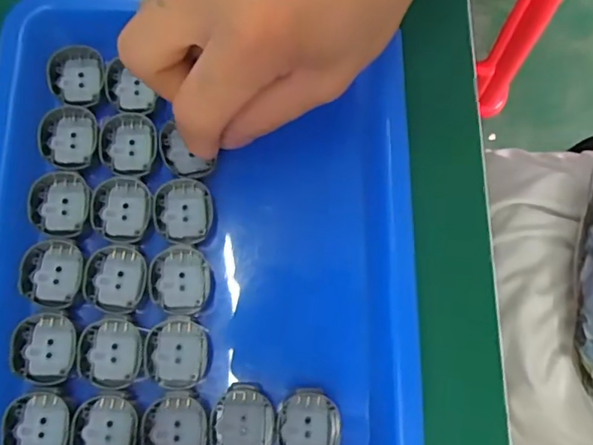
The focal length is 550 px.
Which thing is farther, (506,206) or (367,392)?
(506,206)

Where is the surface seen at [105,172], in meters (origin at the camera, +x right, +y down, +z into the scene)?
(-0.084, -0.022, 0.240)

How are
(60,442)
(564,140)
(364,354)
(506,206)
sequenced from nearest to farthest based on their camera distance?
1. (60,442)
2. (364,354)
3. (506,206)
4. (564,140)

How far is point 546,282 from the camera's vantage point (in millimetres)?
336

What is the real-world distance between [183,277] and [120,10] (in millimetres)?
124

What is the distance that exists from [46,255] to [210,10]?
124 mm

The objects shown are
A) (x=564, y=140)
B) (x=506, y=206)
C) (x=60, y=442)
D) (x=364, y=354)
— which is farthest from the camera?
(x=564, y=140)

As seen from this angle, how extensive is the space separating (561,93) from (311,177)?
0.926 m

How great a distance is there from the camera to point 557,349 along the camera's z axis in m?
0.321

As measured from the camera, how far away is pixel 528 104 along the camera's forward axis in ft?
3.332

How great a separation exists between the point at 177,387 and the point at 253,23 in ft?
0.465

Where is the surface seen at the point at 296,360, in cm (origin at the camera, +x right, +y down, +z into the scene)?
(0.0, 6.0, 23.5)

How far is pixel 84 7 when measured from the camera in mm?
244

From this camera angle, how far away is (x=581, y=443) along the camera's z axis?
31.0 centimetres

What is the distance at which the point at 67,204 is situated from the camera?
0.237 metres

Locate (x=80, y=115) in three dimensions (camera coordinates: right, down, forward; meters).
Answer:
(-0.098, -0.048, 0.248)

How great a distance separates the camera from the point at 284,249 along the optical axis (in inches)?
9.91

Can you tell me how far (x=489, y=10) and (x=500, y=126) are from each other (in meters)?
0.257

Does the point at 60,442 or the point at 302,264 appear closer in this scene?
the point at 60,442

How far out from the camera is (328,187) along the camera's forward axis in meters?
0.253

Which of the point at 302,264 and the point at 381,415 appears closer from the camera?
the point at 381,415

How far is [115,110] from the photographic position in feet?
0.812

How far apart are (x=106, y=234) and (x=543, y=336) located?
25.2 cm
